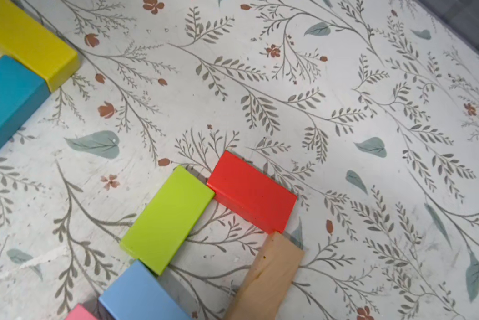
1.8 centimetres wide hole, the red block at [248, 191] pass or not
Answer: Nope
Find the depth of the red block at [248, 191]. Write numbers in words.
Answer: Twenty-one centimetres
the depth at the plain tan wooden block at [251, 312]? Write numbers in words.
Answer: Eighteen centimetres
